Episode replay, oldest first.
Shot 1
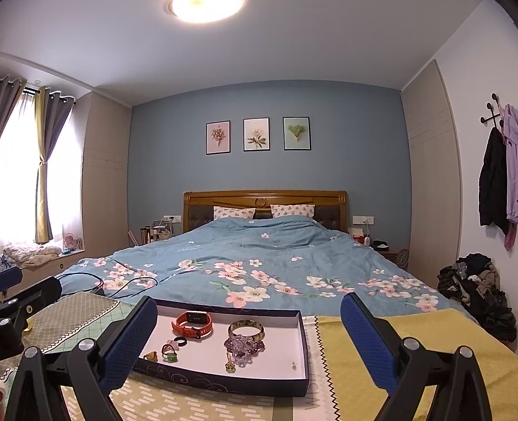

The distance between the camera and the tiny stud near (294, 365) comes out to 0.9 ft.
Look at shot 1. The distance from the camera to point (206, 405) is 0.6 ft.
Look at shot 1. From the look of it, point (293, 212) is 7.3 ft from the camera.
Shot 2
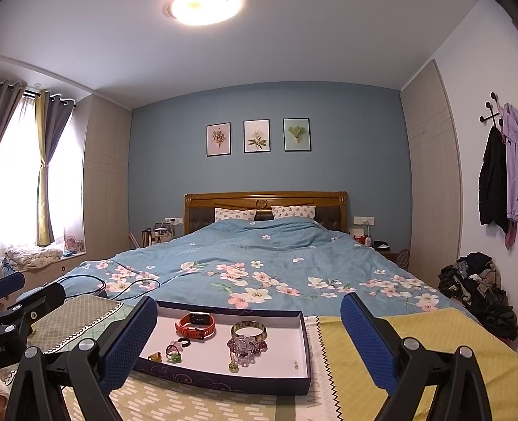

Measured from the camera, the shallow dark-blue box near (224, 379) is 0.7 ft away.
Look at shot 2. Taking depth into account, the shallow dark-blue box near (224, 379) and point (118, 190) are 9.9 ft apart.
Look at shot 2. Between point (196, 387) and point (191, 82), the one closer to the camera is point (196, 387).
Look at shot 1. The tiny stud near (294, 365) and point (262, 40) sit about 7.6 ft from each other.
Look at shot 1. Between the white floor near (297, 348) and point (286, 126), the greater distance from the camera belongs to point (286, 126).
